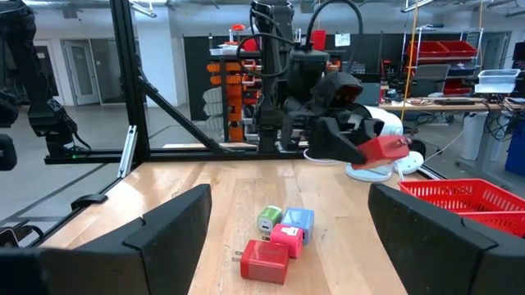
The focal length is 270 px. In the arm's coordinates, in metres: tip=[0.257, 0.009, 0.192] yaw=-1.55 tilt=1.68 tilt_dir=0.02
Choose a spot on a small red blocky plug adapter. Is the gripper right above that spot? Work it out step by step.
Small red blocky plug adapter: pixel (263, 260)
Going straight down, the gripper lands: below the image
Gap right in the image: about -0.015 m
Gap up in the image: about 0.170 m
Image right, in the arm's axes = (cos(yaw), sin(yaw)) = (cos(-1.55), sin(-1.55)) = (0.021, -1.000)
Image up, in the arm's axes = (-sin(yaw), cos(yaw)) = (1.000, 0.021)
Move = gap right * image right + gap up * image up = -0.015 * (0.021, -1.000) + 0.170 * (1.000, 0.021) = (0.170, 0.019) m
Target = tip + move = (0.257, 0.009) + (0.170, 0.019) = (0.427, 0.028) m
Distance to move = sqrt(0.170^2 + 0.019^2) = 0.171 m
Lined up (within 0.02 m)? 0.171 >= 0.02, so no
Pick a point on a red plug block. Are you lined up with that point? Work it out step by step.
Red plug block: pixel (385, 148)
Going straight down, the gripper lands: below the image
Gap right in the image: about 0.130 m
Gap up in the image: about 0.197 m
Image right, in the arm's axes = (cos(yaw), sin(yaw)) = (cos(-1.55), sin(-1.55)) = (0.021, -1.000)
Image up, in the arm's axes = (-sin(yaw), cos(yaw)) = (1.000, 0.021)
Move = gap right * image right + gap up * image up = 0.130 * (0.021, -1.000) + 0.197 * (1.000, 0.021) = (0.200, -0.126) m
Target = tip + move = (0.257, 0.009) + (0.200, -0.126) = (0.457, -0.117) m
Distance to move = sqrt(0.200^2 + (-0.126)^2) = 0.236 m
Lined up (within 0.02 m)? 0.236 >= 0.02, so no
